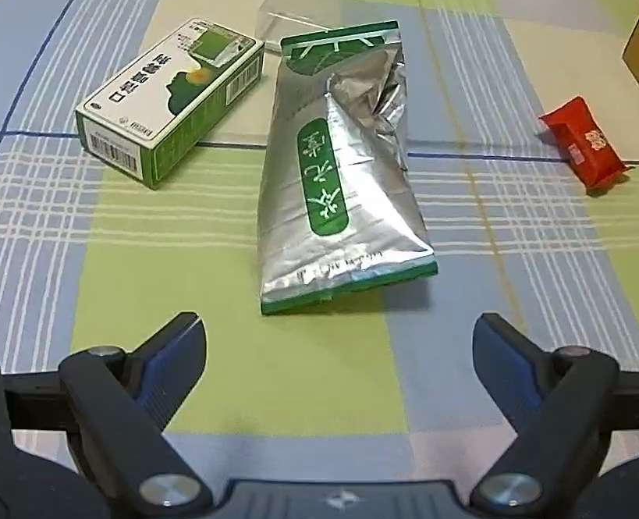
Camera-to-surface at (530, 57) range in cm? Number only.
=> 43.2
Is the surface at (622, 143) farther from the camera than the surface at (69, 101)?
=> Yep.
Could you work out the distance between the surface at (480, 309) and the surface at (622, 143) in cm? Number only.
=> 20.4
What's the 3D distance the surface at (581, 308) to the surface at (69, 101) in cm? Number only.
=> 32.7
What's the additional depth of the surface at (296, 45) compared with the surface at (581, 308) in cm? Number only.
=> 6.3
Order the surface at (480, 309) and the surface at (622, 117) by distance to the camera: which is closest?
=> surface at (480, 309)
